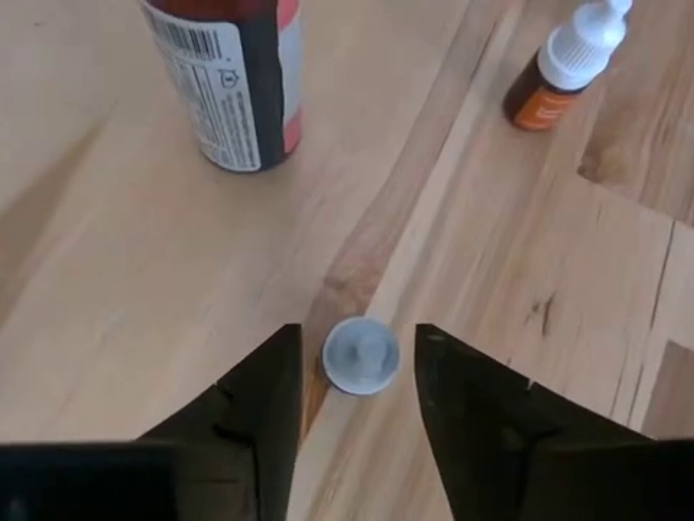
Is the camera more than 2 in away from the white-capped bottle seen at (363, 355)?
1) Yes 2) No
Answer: 1
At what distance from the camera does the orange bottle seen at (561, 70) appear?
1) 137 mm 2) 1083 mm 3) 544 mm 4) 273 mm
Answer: 1
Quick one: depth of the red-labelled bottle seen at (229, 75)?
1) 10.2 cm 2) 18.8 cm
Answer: 1
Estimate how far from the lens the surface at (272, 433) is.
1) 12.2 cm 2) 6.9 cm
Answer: 2
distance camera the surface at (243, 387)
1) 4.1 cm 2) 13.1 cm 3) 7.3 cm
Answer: 3
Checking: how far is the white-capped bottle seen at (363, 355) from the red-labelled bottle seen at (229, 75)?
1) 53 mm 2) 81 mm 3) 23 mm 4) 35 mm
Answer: 2
